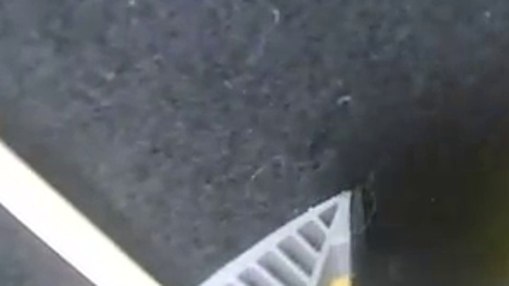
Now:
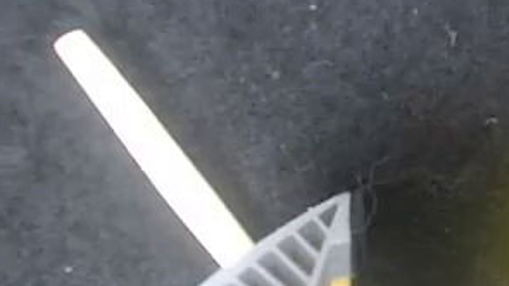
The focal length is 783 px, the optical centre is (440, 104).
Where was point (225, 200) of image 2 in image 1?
[90, 215]
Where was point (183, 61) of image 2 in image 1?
[17, 78]
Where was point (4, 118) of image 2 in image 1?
out of view
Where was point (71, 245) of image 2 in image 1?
out of view
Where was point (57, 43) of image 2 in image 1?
out of view
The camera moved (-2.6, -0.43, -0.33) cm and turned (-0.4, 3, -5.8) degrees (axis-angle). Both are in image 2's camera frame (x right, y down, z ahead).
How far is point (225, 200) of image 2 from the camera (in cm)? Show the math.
In image 1: (90, 215)
Lens distortion: small
Without the rotation = (90, 215) rotated by (0.4, -3, 5.8) degrees = (30, 173)
Parallax in x = 30 - 225 = -195 px
Pixels from centre = 30 - 440 = -410 px
Depth = (focal length * move right - pixels from centre * move ahead) / parallax = (783 * (-2.6) - (-410) * (-0.33)) / (-195) = (-2035.8 - 135.3) / (-195) = -2171.1 / (-195) = 11.1 cm
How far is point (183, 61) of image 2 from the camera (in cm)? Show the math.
In image 1: (17, 78)
Lens distortion: small
Without the rotation = (17, 78) rotated by (0.4, -3, 5.8) degrees = (-32, 26)
Parallax in x = -32 - 183 = -215 px
Pixels from centre = -32 - 440 = -472 px
Depth = (focal length * move right - pixels from centre * move ahead) / parallax = (783 * (-2.6) - (-472) * (-0.33)) / (-215) = (-2035.8 - 155.76) / (-215) = -2191.56 / (-215) = 10.2 cm
